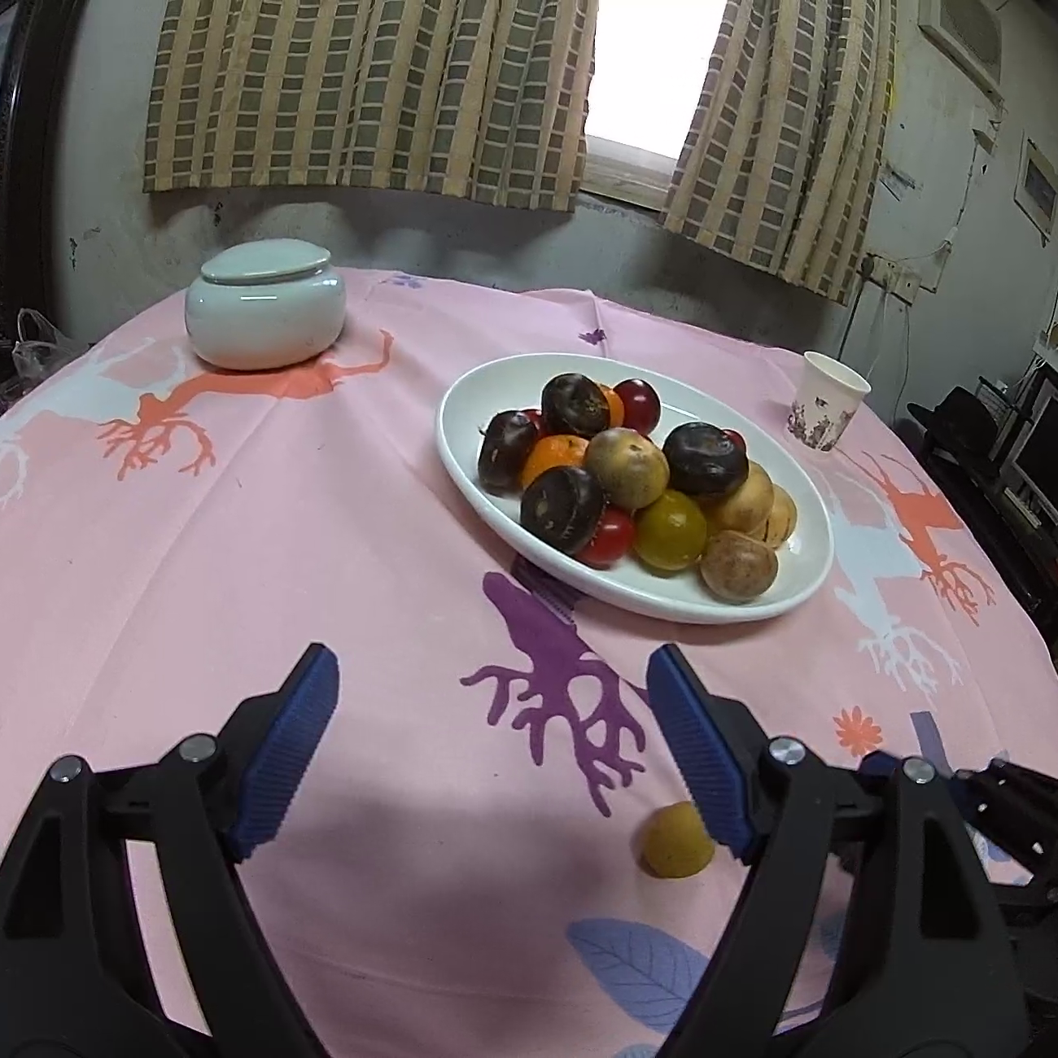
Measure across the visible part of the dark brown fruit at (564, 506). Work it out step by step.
Real size ~ 3.5 cm
Edge pixels: (530, 484), (596, 526)
Size in pixels = sqrt((596 - 530)**2 + (526 - 484)**2) = 78 px
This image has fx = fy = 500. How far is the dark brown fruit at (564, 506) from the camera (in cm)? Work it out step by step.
Depth = focal length * real size / size in pixels = 500 * 3.5 / 78 = 22.4 cm
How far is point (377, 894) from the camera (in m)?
0.122
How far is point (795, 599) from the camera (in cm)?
20.3
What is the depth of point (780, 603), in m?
0.200
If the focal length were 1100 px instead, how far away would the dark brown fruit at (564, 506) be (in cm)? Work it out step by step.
Depth = focal length * real size / size in pixels = 1100 * 3.5 / 78 = 49.4 cm
